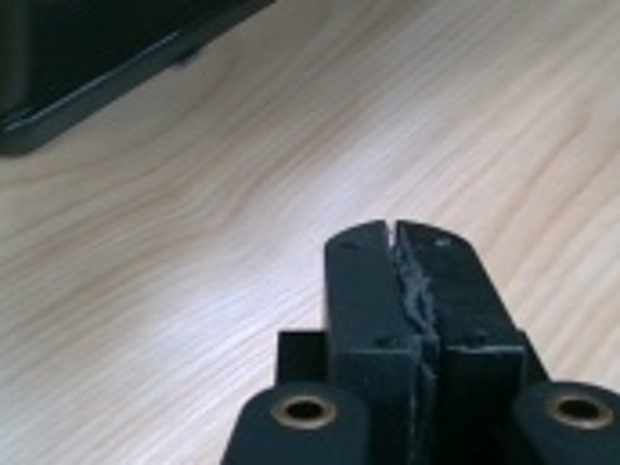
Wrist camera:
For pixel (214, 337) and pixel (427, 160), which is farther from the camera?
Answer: pixel (427, 160)
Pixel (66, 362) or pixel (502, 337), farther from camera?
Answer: pixel (66, 362)
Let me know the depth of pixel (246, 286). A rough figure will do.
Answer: 8 inches
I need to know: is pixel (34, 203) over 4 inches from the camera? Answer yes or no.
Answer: yes
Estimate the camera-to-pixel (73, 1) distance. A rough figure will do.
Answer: 9 inches
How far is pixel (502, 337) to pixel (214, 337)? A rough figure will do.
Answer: 5 inches
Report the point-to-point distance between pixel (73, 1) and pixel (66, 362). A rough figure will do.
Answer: 4 inches
